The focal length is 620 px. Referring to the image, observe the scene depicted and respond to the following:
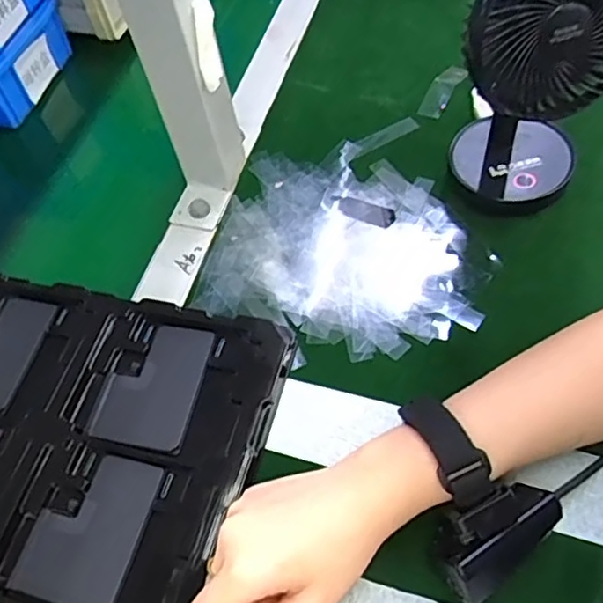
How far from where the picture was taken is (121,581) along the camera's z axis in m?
0.360

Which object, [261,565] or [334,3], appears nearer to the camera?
[261,565]

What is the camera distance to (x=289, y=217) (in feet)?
1.672

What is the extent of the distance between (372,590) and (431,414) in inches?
4.16

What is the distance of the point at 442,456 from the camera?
332 mm

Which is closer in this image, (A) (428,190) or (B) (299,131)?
(A) (428,190)

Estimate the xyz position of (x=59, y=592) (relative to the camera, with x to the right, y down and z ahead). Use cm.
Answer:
(-14.1, 17.0, 35.7)

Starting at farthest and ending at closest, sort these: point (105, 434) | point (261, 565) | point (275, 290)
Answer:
point (275, 290), point (105, 434), point (261, 565)

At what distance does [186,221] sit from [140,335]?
113mm

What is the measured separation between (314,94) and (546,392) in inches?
14.72

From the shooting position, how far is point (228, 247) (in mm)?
499

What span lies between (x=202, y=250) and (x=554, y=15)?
0.948 feet

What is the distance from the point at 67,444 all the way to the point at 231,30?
0.754 m

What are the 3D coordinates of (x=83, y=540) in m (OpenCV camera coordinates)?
(-0.133, 0.146, 0.375)

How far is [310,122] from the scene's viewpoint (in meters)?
0.571

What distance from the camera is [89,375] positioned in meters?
0.435

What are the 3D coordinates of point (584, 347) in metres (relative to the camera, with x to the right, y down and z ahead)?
(0.163, 0.027, 0.360)

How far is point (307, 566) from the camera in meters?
0.307

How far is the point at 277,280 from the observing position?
0.474m

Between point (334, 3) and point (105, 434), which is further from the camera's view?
point (334, 3)

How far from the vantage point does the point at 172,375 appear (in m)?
0.433

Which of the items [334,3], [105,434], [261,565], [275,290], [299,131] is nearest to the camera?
[261,565]

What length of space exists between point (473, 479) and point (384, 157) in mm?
303
